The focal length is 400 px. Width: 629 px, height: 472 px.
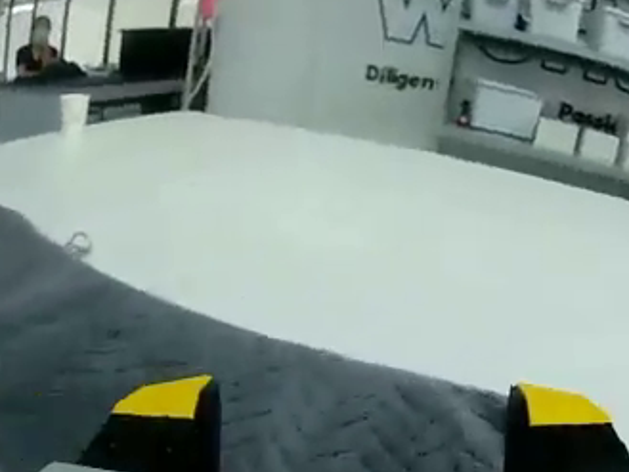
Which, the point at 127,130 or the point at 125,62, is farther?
the point at 125,62

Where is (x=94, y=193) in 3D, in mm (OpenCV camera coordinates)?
(-272, -46, 446)

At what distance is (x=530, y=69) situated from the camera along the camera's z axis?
2.063 meters

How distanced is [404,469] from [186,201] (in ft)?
1.255

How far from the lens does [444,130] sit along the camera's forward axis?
1914mm

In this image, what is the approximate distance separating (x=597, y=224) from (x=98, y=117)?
2.423 m

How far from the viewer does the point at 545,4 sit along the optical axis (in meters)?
1.438

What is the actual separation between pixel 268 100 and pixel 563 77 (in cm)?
195.8

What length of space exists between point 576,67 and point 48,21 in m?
3.896

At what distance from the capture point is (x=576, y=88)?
1989 mm

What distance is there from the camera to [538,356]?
0.820 feet

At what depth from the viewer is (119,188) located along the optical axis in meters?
0.476

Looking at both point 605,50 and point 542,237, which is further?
point 605,50

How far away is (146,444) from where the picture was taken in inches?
3.00

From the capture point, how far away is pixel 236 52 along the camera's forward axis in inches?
101.92

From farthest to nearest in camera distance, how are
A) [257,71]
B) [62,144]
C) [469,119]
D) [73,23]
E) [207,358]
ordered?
[73,23]
[257,71]
[469,119]
[62,144]
[207,358]

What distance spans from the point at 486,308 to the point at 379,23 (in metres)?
2.465

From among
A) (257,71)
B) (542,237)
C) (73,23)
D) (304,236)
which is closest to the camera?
(304,236)

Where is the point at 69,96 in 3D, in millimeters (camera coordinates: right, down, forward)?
(-527, -280, 709)

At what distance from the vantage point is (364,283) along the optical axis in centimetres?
33.3

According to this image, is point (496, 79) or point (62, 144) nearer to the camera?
point (62, 144)

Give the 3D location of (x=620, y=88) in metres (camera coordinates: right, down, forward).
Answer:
(1.892, -0.884, 1.864)

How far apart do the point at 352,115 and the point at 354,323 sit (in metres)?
2.471
